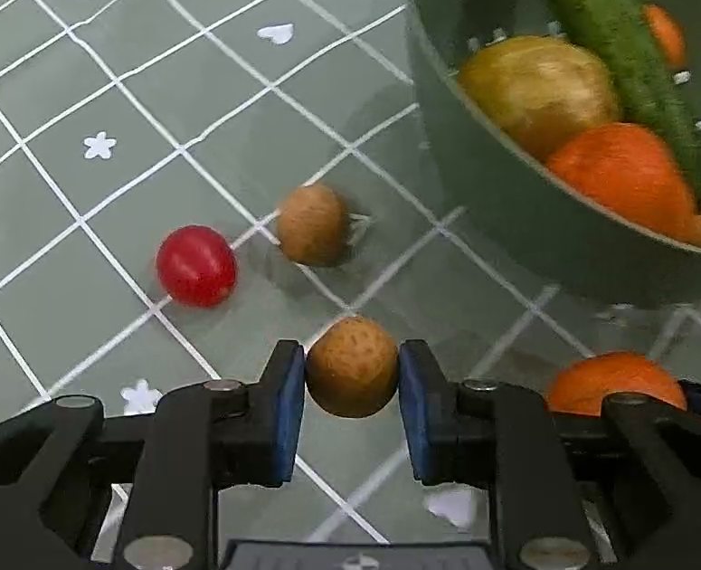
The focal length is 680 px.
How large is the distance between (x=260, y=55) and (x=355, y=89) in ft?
0.15

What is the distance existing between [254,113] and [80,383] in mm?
129

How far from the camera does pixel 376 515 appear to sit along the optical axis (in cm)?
20.5

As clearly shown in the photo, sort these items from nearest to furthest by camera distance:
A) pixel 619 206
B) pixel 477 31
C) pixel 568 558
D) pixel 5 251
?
pixel 568 558 → pixel 619 206 → pixel 5 251 → pixel 477 31

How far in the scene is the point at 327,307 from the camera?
234 mm

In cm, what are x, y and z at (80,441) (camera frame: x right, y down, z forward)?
(-3.8, 2.3, 8.8)

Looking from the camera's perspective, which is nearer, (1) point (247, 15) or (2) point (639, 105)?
(2) point (639, 105)

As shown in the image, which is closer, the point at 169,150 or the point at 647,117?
the point at 647,117

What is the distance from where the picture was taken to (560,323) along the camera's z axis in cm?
23.8

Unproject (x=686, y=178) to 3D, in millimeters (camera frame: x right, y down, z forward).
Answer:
(131, -38, 238)

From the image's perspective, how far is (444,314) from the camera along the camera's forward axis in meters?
0.24

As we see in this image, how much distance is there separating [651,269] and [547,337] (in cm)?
6.2

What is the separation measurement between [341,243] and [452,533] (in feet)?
0.34

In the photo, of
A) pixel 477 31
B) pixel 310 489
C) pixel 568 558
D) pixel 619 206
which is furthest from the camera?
pixel 477 31

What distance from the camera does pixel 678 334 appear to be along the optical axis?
24.1 cm

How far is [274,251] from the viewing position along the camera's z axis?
0.793ft

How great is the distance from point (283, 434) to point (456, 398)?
3.0cm

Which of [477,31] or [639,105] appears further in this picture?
[477,31]

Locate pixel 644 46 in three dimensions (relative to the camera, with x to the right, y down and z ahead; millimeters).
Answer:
(116, -90, 234)

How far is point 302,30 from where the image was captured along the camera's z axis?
29.2 cm

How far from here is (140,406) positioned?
21.2 cm

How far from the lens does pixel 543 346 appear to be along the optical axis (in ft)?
0.77

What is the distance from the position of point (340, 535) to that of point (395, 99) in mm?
175
